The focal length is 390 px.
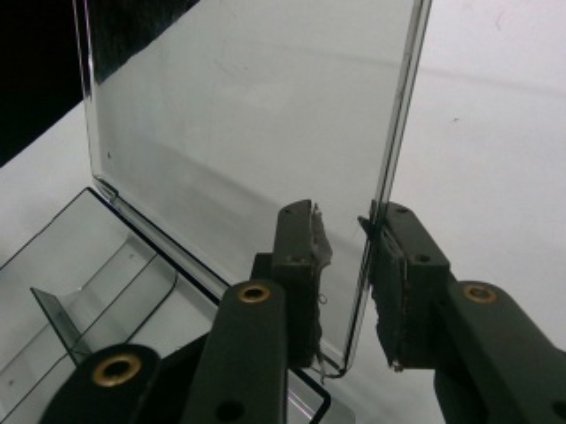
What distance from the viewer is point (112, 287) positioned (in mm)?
231

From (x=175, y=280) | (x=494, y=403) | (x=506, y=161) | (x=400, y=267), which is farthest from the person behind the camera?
(x=175, y=280)

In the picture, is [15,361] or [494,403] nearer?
[494,403]

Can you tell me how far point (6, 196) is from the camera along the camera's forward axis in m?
0.350

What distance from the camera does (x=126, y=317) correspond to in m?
0.212

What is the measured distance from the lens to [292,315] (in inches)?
3.07

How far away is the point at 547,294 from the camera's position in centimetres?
13.9

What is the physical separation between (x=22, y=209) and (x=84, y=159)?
0.203ft

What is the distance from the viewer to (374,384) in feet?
0.477

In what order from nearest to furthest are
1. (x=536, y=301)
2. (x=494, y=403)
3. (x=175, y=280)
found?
(x=494, y=403) < (x=536, y=301) < (x=175, y=280)

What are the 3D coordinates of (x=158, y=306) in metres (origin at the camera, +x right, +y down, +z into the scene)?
(-0.066, 0.050, 0.209)

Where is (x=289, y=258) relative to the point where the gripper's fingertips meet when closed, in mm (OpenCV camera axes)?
(-16, 3, -33)

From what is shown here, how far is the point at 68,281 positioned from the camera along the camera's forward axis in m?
0.233

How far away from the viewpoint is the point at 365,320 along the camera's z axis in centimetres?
16.1

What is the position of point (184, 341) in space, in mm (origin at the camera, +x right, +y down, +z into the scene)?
(-47, 63, 190)

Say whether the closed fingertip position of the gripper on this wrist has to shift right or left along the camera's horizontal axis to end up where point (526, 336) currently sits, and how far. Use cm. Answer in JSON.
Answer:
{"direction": "right", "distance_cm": 2.1}

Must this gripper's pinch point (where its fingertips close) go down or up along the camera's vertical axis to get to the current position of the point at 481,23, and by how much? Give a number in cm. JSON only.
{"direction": "up", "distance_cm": 12.9}

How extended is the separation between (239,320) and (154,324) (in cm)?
15.5

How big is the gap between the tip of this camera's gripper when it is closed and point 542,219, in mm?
103

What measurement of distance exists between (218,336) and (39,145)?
15.79 inches

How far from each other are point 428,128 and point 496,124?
0.034 metres

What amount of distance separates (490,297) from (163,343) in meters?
0.166

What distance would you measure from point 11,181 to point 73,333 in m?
0.230

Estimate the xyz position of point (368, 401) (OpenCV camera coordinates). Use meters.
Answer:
(0.033, 0.072, 0.143)

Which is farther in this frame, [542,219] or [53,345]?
[53,345]

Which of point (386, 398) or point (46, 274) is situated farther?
point (46, 274)

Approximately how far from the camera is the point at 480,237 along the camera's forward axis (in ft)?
0.530
